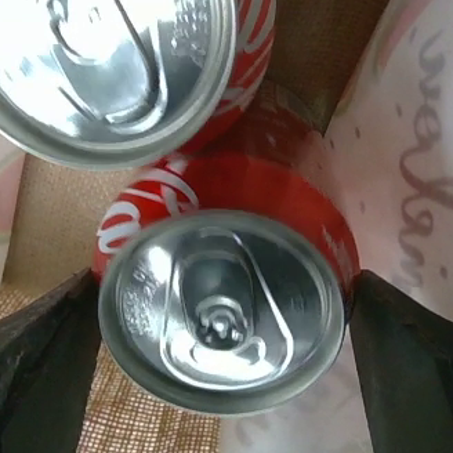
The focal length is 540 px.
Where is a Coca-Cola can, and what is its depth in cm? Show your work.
Location: (225, 264)
Edge pixels: (115, 356), (332, 202)
Size in pixels = √((332 - 115)² + (356 - 202)²) = 266 px
Real size ≈ 6.1 cm
Depth = focal length × real size / size in pixels = 540 × 6.1 / 266 = 12.4 cm
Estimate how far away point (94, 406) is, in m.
0.217
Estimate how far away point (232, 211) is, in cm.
11.0
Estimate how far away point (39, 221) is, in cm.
24.3
